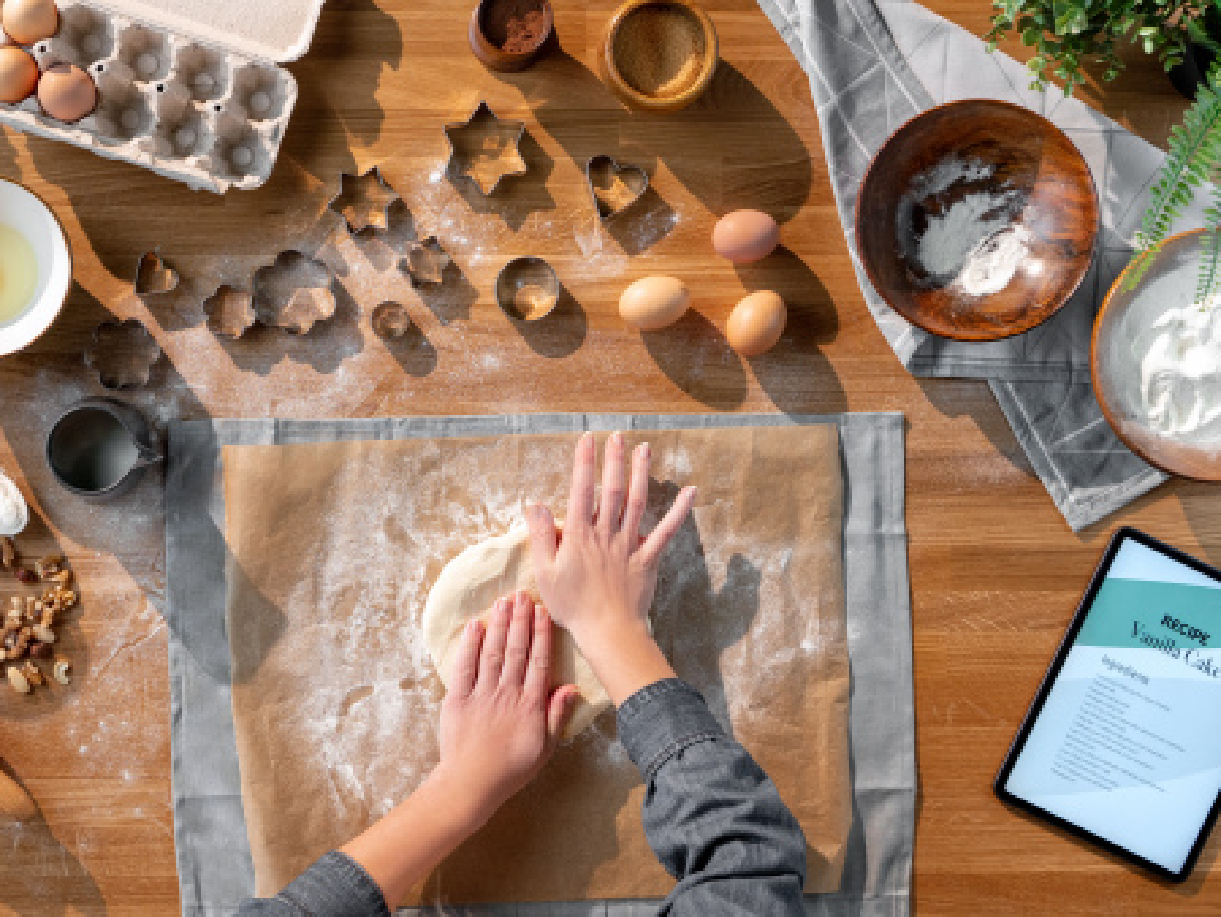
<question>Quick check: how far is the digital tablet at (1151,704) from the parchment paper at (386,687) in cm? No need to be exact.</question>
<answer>63</answer>
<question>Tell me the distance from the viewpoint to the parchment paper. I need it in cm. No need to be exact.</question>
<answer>94</answer>
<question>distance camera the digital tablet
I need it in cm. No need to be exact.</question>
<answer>95</answer>
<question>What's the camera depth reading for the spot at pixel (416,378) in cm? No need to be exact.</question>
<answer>95</answer>
